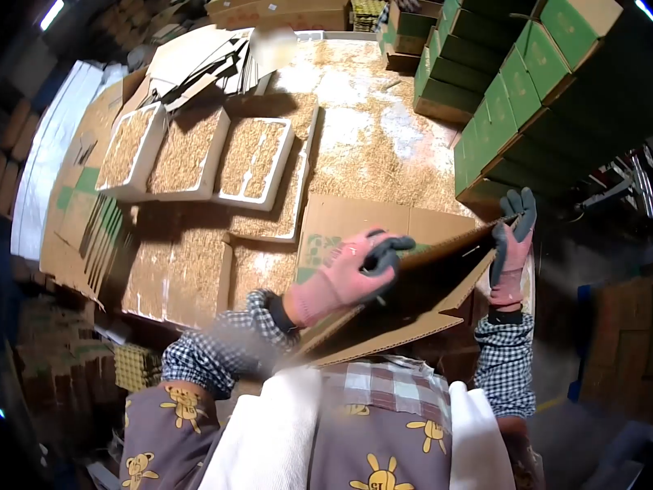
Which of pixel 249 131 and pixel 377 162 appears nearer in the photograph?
pixel 249 131

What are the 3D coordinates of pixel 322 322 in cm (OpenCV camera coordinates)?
(-0.5, 8.9, 28.0)

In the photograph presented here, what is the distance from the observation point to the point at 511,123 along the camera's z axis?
33.9 cm

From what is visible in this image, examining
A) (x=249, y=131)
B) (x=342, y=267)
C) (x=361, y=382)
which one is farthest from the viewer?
(x=249, y=131)

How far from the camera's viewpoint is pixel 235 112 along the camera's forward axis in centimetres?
67.1

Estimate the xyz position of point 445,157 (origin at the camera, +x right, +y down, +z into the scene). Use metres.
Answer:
(0.369, -0.275, 0.687)

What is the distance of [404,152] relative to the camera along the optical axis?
69.5cm

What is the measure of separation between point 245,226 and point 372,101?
575 mm

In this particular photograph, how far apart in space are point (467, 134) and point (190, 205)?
0.796 metres

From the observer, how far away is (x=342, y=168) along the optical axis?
692 mm

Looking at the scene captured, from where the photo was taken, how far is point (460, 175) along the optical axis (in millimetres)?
623

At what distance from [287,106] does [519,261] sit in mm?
711

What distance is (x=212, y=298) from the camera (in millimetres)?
575

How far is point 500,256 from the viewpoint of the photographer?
0.266 meters

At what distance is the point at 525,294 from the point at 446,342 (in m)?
0.314

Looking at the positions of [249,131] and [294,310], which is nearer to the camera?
[294,310]

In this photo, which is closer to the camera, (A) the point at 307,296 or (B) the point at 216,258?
(A) the point at 307,296

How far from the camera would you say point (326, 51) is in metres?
0.806

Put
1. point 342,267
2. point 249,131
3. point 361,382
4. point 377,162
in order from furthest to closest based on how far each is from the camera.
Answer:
point 377,162 > point 249,131 > point 342,267 > point 361,382

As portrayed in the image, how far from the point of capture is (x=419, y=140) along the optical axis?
0.701 m

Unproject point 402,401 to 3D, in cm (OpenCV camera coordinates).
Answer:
(7.0, 15.2, 19.9)

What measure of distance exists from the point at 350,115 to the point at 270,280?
56.5 centimetres

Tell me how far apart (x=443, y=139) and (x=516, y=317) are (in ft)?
2.079
